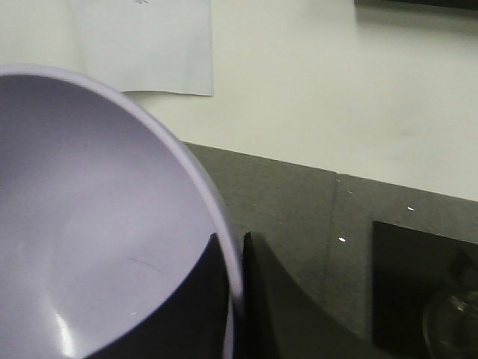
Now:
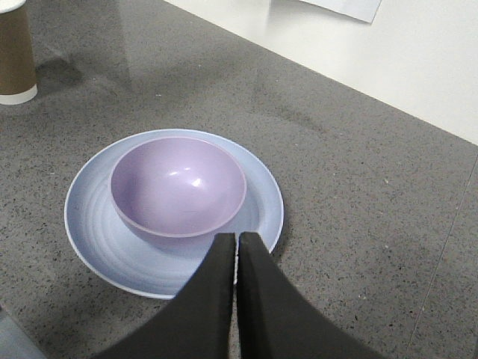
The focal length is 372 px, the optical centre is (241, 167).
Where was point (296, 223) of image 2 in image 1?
hidden
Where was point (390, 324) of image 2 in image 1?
out of view
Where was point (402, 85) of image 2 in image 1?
[258, 137]
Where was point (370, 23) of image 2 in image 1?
[212, 95]
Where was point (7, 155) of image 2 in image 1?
out of view
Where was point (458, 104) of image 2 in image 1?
[305, 142]
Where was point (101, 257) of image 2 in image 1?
out of view
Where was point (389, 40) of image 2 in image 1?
[232, 105]
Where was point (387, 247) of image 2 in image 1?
hidden
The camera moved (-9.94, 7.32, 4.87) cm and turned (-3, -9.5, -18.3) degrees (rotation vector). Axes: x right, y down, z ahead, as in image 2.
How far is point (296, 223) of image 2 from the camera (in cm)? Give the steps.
In image 1: hidden, so can't triangulate
Depth by eye ≈ 42.5 cm
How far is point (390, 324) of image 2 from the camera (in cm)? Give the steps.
In image 1: out of view, so can't triangulate
Depth by eye ≈ 35.5 cm
